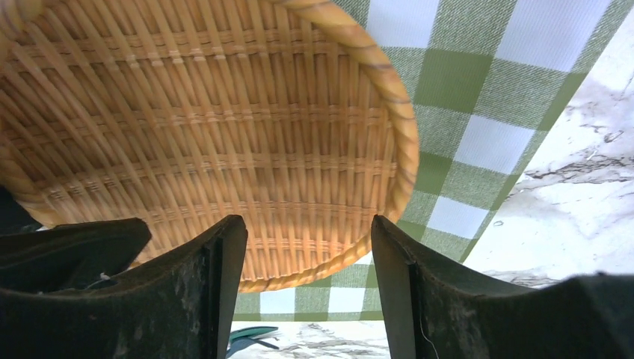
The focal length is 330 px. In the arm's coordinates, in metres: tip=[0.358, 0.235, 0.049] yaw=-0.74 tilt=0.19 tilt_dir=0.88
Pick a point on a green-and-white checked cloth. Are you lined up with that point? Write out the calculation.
Green-and-white checked cloth: pixel (494, 57)
Going straight down, the gripper lands at: (308, 194)
Gap right in the picture ≈ 0.073 m
Gap up in the picture ≈ 0.067 m
Picture right, in the arm's axes = (cos(yaw), sin(yaw)) = (cos(-0.74), sin(-0.74)) = (0.738, -0.674)
Picture up, in the arm's axes = (-sin(yaw), cos(yaw)) = (0.674, 0.738)
Move = gap right · picture right + gap up · picture up = 0.073 · (0.738, -0.674) + 0.067 · (0.674, 0.738) = (0.099, 0.000) m
Target = tip + move = (0.358, 0.235) + (0.099, 0.000) = (0.457, 0.235) m
Length of the move = √(0.099² + 0.000²) = 0.099 m
Lined up (within 0.02 m)? 0.099 ≥ 0.02, so no
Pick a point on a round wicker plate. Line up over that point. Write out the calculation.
Round wicker plate: pixel (197, 110)
Going straight down, the gripper lands at: (308, 194)
Gap right in the picture ≈ -0.045 m
Gap up in the picture ≈ 0.047 m
Picture right, in the arm's axes = (cos(yaw), sin(yaw)) = (cos(-0.74), sin(-0.74)) = (0.738, -0.674)
Picture up, in the arm's axes = (-sin(yaw), cos(yaw)) = (0.674, 0.738)
Move = gap right · picture right + gap up · picture up = -0.045 · (0.738, -0.674) + 0.047 · (0.674, 0.738) = (-0.002, 0.065) m
Target = tip + move = (0.358, 0.235) + (-0.002, 0.065) = (0.356, 0.300) m
Length of the move = √((-0.002)² + 0.065²) = 0.065 m
Lined up to begin with (within 0.02 m)? 0.065 ≥ 0.02, so no
